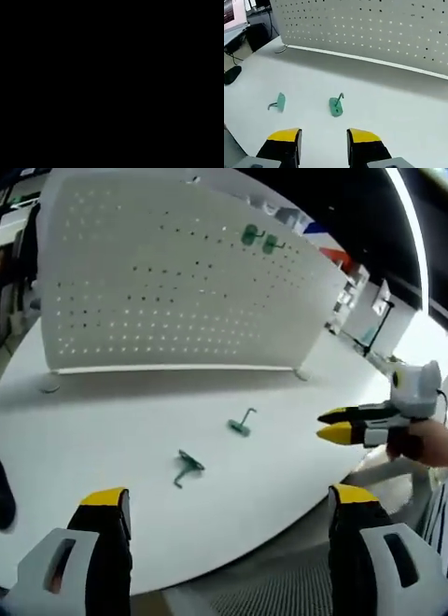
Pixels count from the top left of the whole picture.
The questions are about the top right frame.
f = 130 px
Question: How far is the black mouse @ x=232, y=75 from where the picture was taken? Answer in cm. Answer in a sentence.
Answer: The distance between the lens and the black mouse @ x=232, y=75 is 37.4 cm.

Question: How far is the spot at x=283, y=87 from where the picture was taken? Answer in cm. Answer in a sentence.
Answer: The distance between the lens and the spot at x=283, y=87 is 32.8 cm.

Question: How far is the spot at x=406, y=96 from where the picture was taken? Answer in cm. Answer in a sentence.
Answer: The distance between the lens and the spot at x=406, y=96 is 26.4 cm.

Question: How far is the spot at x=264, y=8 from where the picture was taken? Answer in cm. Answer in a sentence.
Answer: The distance between the lens and the spot at x=264, y=8 is 221.2 cm.

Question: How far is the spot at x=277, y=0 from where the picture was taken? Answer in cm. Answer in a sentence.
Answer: The distance between the lens and the spot at x=277, y=0 is 35.5 cm.

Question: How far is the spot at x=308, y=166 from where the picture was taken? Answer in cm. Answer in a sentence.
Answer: The distance between the lens and the spot at x=308, y=166 is 18.1 cm.

